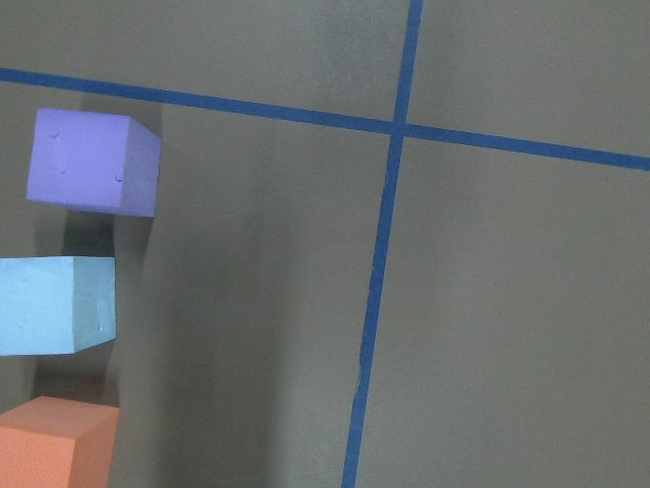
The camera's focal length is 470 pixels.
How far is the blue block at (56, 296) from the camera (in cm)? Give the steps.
Physical size ≈ 6.2 cm
Opposite edges: (56, 256), (58, 354)
Apparent size = √((58 − 56)² + (354 − 256)²) = 98 px
Depth = focal length × physical size / apparent size = 470 × 6.2 / 98 = 29.7 cm
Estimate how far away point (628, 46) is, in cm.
36.9
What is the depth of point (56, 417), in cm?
32.1
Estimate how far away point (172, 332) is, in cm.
35.7
